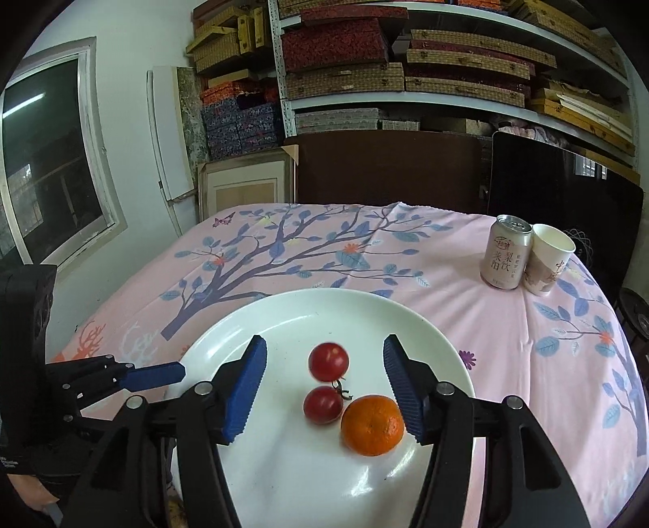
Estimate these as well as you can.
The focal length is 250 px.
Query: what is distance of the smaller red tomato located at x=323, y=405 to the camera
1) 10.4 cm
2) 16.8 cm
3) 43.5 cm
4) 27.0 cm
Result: 2
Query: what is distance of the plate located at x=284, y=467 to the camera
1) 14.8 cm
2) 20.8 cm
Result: 1
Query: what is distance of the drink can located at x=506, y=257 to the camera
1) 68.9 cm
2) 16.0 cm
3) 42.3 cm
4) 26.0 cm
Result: 4
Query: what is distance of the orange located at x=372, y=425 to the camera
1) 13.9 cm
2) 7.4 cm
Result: 1
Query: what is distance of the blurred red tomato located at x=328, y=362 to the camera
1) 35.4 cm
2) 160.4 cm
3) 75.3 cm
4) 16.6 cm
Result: 4
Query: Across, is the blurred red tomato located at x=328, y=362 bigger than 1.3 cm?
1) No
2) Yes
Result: 2
